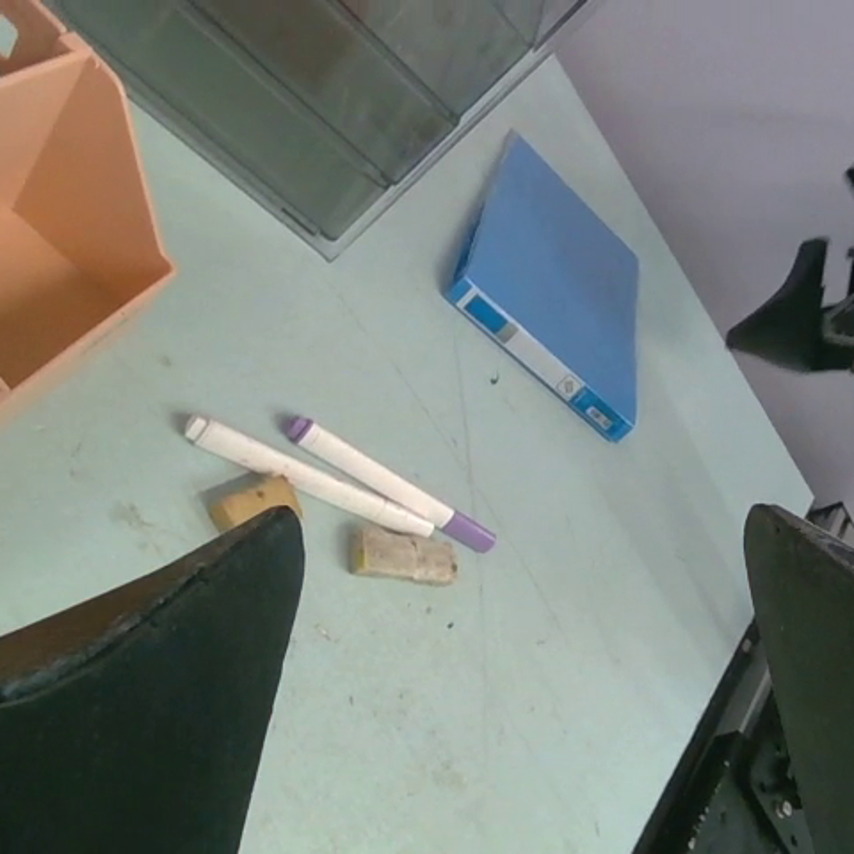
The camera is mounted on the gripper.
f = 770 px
Side of the small brown block near column 390, row 555 with respect to the end effector: left or right? Answer: left
Camera distance of the small brown block near column 390, row 555? Answer: about 34.8 centimeters
